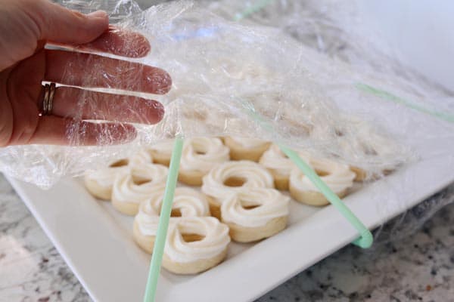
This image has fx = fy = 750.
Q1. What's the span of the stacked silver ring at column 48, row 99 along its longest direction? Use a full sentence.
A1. Lengthwise, the stacked silver ring at column 48, row 99 comes in at around 0.8in.

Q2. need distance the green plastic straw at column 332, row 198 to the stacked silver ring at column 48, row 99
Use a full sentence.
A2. The green plastic straw at column 332, row 198 and the stacked silver ring at column 48, row 99 are 7.7in apart.

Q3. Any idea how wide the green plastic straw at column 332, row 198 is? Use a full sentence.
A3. The real-world width of the green plastic straw at column 332, row 198 is close to 0.3in.

